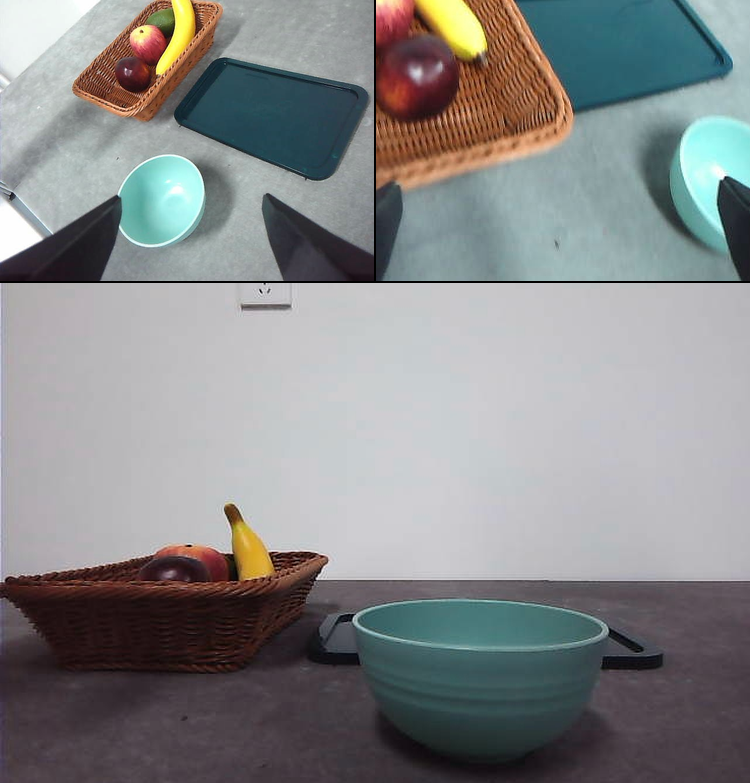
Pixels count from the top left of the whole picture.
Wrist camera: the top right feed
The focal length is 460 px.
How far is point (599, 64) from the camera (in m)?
0.490
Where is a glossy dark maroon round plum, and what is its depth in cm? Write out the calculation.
Position in the image: (417, 78)
Opposite edges: (416, 34), (416, 119)
Apparent span = 119 - 34 = 85 px
Actual span ≈ 6.3 cm
Distance = focal length * actual span / apparent span = 460 * 6.3 / 85 = 34.1 cm
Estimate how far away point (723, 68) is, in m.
0.551
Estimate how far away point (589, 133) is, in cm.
43.3
